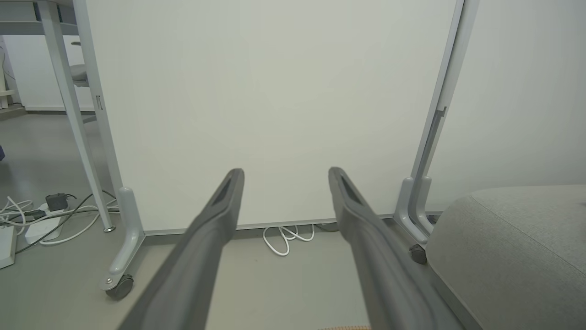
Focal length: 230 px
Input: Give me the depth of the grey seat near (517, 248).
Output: roughly 40.7 centimetres
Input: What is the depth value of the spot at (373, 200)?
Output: roughly 85.5 centimetres
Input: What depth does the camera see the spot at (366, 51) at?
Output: roughly 64.0 centimetres
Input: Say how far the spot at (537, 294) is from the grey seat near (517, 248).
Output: roughly 8.1 centimetres
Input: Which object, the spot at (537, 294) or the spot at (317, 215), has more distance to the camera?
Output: the spot at (317, 215)
